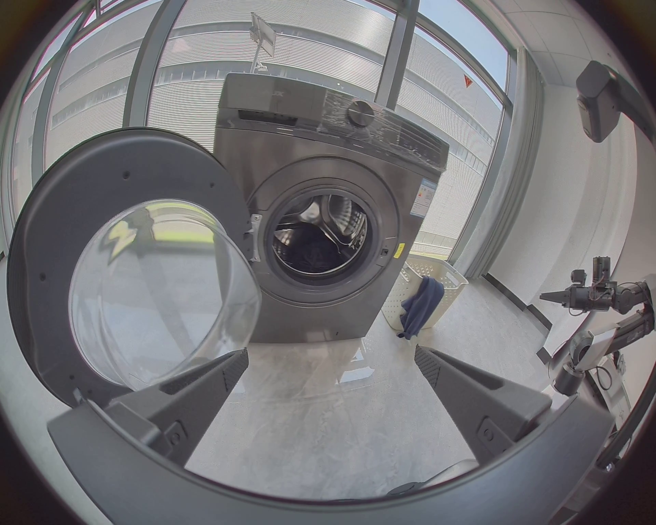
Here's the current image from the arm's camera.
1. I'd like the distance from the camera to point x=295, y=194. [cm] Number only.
38.6
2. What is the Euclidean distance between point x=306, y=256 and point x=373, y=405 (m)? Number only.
0.613
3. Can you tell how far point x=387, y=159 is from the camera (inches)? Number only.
14.8
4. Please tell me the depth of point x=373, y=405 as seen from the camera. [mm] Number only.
527
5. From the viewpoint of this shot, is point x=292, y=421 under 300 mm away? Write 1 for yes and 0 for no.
0
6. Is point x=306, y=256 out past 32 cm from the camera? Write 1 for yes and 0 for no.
1
